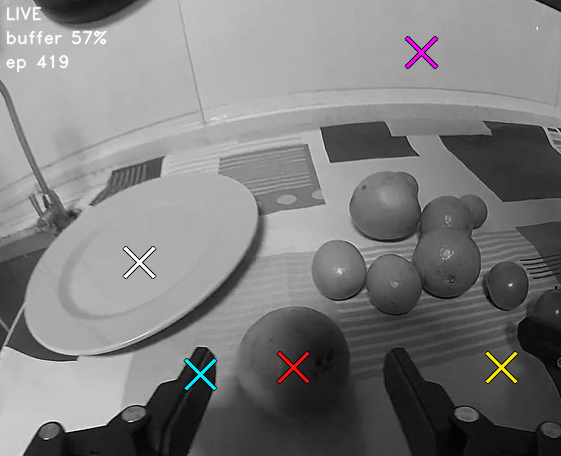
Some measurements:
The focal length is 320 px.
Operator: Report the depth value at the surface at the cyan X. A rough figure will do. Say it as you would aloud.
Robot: Nine centimetres.
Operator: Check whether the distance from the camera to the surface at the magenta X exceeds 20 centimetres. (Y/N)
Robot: Y.
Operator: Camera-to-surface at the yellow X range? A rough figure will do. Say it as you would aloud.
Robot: Twelve centimetres.
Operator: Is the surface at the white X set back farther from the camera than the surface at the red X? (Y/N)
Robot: Y.
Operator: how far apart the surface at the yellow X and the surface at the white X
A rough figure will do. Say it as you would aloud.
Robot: Twenty-six centimetres.
